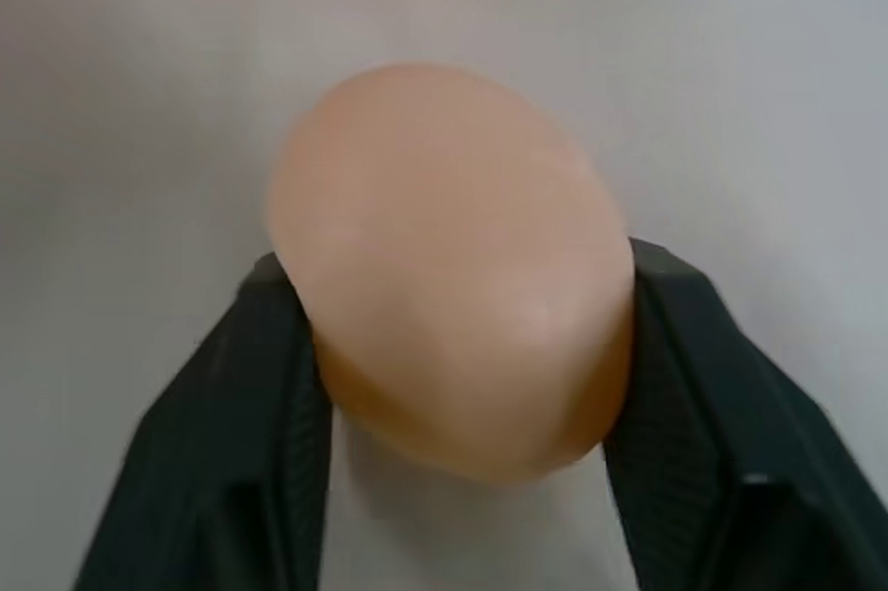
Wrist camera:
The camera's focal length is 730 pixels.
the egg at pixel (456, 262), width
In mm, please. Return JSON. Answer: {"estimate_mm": 36}
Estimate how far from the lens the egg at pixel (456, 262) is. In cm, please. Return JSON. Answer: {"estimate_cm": 6.9}
